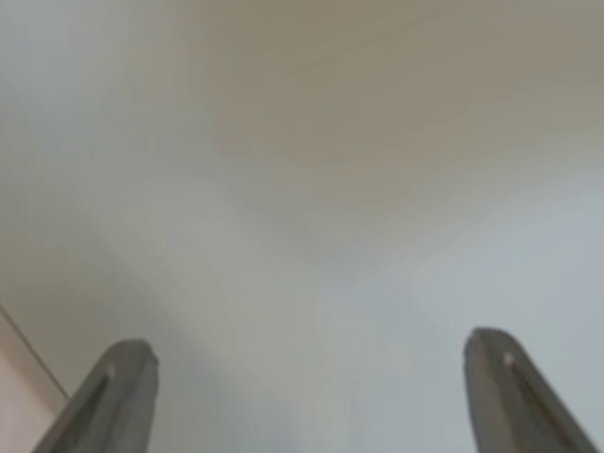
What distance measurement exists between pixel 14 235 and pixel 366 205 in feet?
0.316

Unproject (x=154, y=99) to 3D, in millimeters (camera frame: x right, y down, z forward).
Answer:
(-35, -30, 182)

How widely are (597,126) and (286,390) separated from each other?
127mm

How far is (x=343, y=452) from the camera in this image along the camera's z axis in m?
0.269

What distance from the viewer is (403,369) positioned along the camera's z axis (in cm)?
23.9

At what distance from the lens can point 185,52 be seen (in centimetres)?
17.4

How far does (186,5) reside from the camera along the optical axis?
0.549 feet

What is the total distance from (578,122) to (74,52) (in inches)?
4.62

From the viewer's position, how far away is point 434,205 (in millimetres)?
198

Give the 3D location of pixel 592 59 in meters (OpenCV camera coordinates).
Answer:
(0.064, -0.037, 0.173)

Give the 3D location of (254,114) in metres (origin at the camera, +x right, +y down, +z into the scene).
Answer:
(-0.012, -0.026, 0.183)

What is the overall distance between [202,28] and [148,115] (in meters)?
0.026

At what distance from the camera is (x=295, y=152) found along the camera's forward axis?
0.190m

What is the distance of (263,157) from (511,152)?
2.40 inches

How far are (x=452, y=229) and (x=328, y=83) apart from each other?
5.4 cm

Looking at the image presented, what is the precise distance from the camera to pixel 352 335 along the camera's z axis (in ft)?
0.756

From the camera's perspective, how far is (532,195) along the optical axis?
0.196m

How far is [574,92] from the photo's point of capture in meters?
0.178
